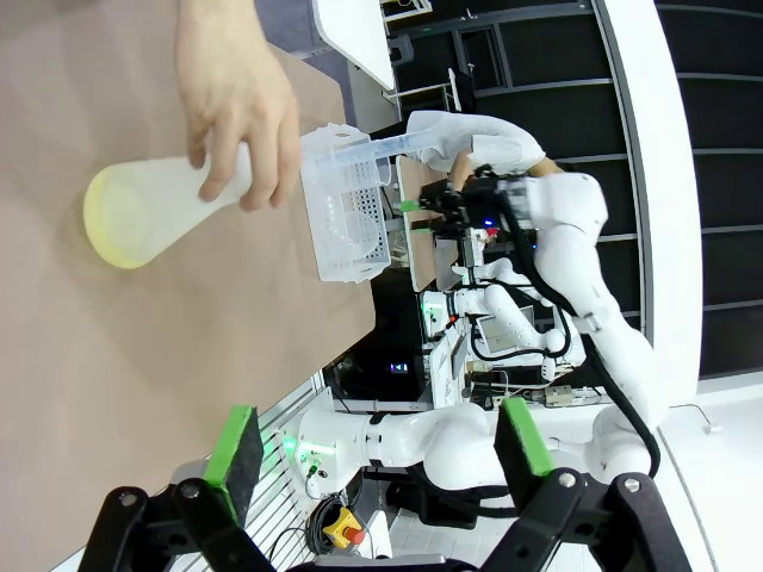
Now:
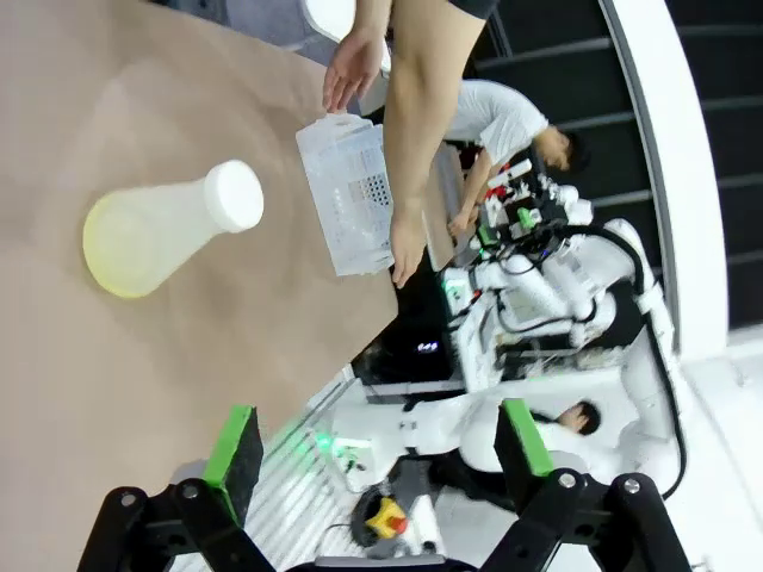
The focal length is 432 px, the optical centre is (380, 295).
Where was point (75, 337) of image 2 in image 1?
[65, 304]
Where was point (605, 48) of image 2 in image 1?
[604, 85]
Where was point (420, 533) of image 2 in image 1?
[374, 546]
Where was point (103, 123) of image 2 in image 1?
[117, 101]
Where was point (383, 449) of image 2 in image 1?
[346, 458]
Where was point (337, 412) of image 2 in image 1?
[306, 417]
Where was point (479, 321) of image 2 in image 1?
[453, 346]
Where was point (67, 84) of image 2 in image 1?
[88, 57]
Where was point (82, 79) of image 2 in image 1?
[103, 55]
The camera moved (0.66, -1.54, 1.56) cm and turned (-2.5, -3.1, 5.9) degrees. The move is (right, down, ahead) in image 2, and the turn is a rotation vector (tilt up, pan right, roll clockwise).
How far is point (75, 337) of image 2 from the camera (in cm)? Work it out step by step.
Same point in image 1: (65, 304)
Lens distortion: too large to triangulate
Estimated depth ~ 31.1 cm
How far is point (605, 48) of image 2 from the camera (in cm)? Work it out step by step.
Same point in image 1: (604, 85)
Lens distortion: too large to triangulate
Estimated depth ~ 363.9 cm
